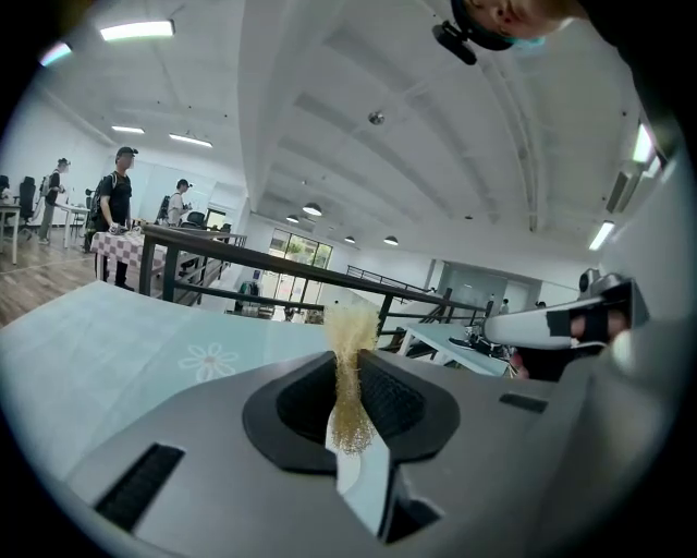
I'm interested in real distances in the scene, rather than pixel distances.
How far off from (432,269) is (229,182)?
7.014 metres

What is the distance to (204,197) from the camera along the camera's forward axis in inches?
128.57

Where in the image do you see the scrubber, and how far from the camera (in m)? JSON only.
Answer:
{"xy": [352, 375], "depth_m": 0.101}

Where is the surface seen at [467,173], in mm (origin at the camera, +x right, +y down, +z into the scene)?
(2537, -2113, 2670)

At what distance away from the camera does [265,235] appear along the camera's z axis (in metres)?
5.653

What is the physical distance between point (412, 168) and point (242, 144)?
10.988 ft

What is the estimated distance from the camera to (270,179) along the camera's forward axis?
472.6 centimetres

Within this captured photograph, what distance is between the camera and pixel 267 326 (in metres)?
0.595

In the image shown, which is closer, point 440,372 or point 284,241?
point 440,372

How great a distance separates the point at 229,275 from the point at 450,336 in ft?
12.889

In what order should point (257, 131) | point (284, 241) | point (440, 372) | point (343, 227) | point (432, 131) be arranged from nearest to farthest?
point (440, 372) < point (257, 131) < point (432, 131) < point (284, 241) < point (343, 227)

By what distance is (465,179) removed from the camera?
2860 mm

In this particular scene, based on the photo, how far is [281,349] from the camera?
0.486 m

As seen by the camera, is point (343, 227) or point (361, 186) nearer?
point (361, 186)

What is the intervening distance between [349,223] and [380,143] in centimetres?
428.0

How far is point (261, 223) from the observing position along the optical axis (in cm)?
558.6

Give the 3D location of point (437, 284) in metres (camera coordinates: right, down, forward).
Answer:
(3.191, 0.381, 5.373)

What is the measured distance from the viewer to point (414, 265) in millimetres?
5926
